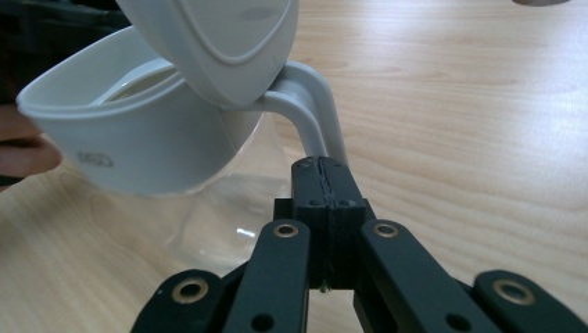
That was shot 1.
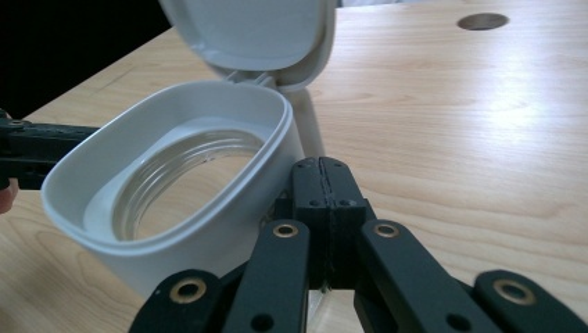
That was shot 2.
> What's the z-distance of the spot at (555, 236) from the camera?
About 15.0 centimeters.
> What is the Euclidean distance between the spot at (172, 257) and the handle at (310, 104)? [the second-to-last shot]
It's about 12.2 centimeters.
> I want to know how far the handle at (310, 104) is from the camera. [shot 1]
10.5 centimeters from the camera.
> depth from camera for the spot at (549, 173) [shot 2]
Estimated at 17.7 centimeters.
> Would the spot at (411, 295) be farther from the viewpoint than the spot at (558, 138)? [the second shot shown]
no
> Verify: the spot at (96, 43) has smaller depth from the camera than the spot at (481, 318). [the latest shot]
no
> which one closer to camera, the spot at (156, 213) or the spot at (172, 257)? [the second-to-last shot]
That would be the spot at (172, 257).
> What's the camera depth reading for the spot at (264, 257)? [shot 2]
The depth is 6.2 centimeters.
